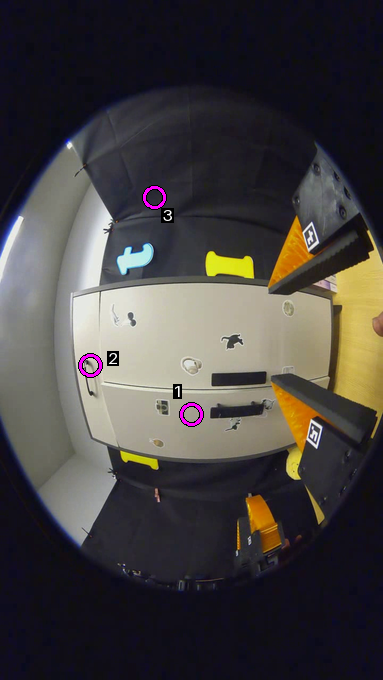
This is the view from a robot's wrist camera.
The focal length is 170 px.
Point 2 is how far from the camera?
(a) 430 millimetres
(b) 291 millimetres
a
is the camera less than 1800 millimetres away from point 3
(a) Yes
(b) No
a
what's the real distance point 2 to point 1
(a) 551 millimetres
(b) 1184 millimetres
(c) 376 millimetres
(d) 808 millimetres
c
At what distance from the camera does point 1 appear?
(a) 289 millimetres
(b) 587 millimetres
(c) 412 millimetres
c
